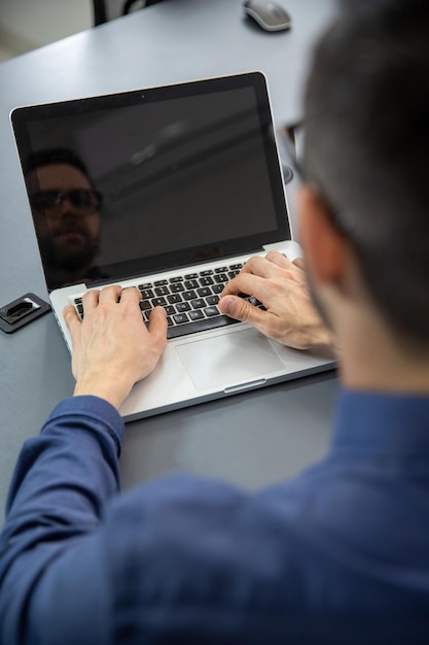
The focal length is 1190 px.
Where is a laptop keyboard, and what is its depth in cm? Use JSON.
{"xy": [187, 301], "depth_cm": 146.1}
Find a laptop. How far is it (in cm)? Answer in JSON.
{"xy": [166, 223], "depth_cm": 150.8}
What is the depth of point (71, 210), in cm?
146.1
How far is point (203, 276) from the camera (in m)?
1.494
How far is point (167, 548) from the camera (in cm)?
96.0
